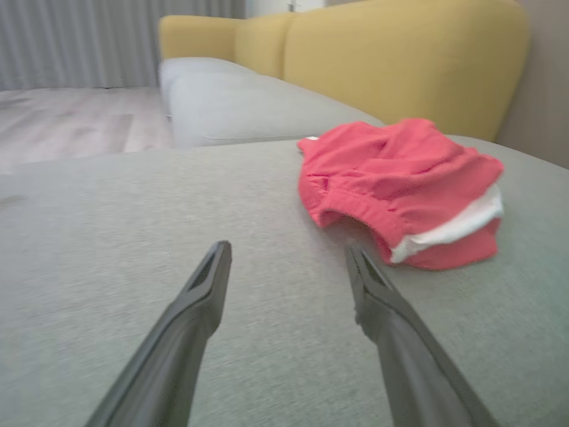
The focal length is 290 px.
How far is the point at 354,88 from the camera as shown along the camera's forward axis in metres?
1.034

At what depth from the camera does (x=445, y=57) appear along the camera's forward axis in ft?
2.327

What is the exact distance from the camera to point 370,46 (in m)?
0.942

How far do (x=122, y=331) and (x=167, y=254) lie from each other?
0.065 m

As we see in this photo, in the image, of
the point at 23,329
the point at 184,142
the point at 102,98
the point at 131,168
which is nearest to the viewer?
the point at 23,329

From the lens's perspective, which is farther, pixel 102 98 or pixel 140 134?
pixel 102 98

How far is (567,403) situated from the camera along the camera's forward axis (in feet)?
0.498

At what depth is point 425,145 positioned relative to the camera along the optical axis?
27.9 cm

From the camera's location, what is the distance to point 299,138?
696 mm

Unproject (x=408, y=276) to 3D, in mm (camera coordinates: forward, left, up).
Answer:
(218, -95, -48)

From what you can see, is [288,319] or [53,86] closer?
[288,319]

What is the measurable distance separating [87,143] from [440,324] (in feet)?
6.070

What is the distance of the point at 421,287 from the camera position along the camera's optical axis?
21.1cm

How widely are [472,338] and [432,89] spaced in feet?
2.436

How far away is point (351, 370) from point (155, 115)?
7.825ft

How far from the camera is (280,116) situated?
0.732 metres

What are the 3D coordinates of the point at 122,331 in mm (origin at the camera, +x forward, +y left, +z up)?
(163, 94, -68)

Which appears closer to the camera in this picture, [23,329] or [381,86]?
[23,329]

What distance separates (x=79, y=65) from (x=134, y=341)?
3.814 m

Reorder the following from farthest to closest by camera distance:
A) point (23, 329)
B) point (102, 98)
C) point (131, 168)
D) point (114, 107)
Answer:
point (102, 98), point (114, 107), point (131, 168), point (23, 329)

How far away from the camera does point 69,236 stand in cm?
22.6

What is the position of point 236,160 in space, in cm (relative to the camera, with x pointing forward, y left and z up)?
(37.7, 6.1, 6.8)

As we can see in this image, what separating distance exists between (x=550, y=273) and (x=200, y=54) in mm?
2866
